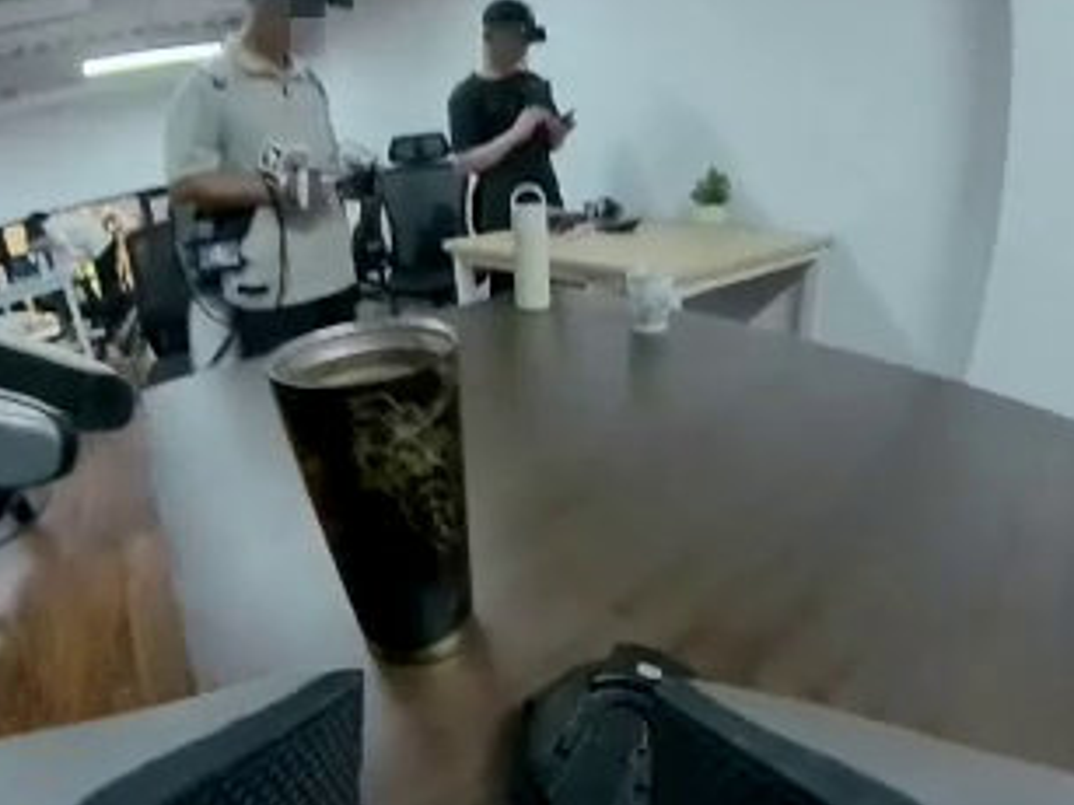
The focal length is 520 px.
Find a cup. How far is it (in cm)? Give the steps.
Position in the image: (376, 488)
Edges: (314, 506), (461, 477)
Size in pixels = √((461 - 314)² + (506 - 477)²) = 150 px
Actual size ≈ 6.8 cm
Depth = focal length · actual size / size in pixels = 520 · 6.8 / 150 = 23.6 cm
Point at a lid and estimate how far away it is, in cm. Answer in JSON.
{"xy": [592, 768], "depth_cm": 17.3}
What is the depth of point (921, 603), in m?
0.257
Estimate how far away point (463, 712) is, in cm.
23.2
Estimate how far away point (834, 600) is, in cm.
27.1
